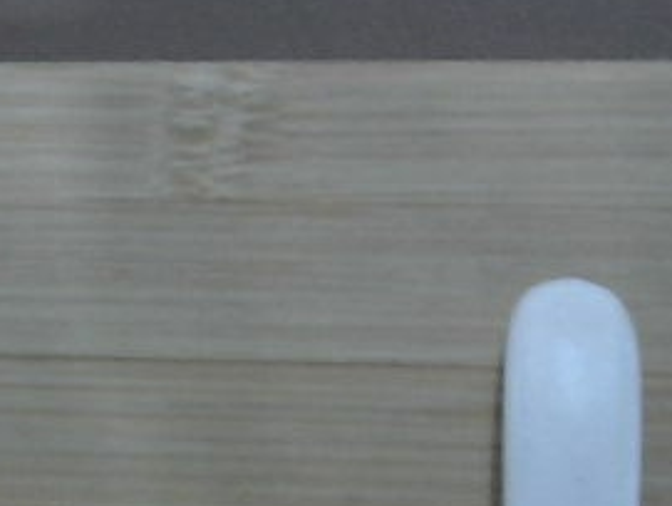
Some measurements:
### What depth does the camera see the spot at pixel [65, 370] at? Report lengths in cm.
About 16.4 cm

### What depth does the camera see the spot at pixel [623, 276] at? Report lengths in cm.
About 15.3 cm

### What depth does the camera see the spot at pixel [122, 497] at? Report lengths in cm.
About 16.5 cm

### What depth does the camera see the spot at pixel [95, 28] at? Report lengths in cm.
About 17.7 cm

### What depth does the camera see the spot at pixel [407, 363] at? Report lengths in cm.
About 15.8 cm

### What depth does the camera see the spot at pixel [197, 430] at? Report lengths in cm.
About 16.2 cm

